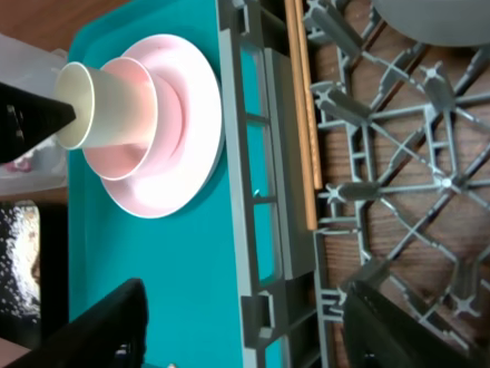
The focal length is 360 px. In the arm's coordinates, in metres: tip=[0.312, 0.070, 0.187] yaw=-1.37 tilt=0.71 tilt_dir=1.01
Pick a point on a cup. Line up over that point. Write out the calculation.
Cup: pixel (111, 100)
Going straight down, the gripper lands at: (387, 225)
Offset right in the image ≈ -0.205 m
Offset up in the image ≈ 0.098 m
Image right, in the arm's axes = (cos(yaw), sin(yaw)) = (cos(-1.37), sin(-1.37)) = (0.199, -0.980)
Image up, in the arm's axes = (-sin(yaw), cos(yaw)) = (0.980, 0.199)
Move = offset right * image right + offset up * image up = -0.205 * (0.199, -0.980) + 0.098 * (0.980, 0.199) = (0.055, 0.220) m
New position = tip + move = (0.312, 0.070) + (0.055, 0.220) = (0.367, 0.290) m
Length of the move = sqrt(0.055^2 + 0.220^2) = 0.227 m
Already lined up (within 0.02 m)? 0.227 >= 0.02, so no
